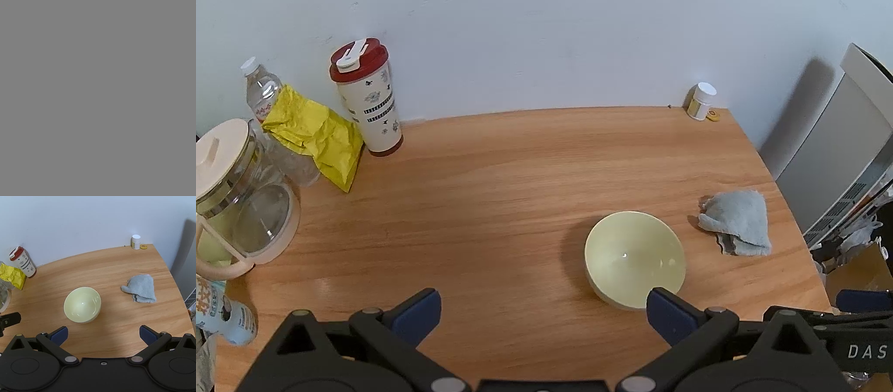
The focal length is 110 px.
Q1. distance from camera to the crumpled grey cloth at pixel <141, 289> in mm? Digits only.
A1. 337

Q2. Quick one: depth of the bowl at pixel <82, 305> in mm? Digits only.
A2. 369

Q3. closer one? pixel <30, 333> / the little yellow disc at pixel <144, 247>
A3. pixel <30, 333>

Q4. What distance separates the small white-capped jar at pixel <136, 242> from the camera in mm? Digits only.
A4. 468

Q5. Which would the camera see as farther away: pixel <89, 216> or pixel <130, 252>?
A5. pixel <130, 252>

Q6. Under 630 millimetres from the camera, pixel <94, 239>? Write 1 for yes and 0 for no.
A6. 1

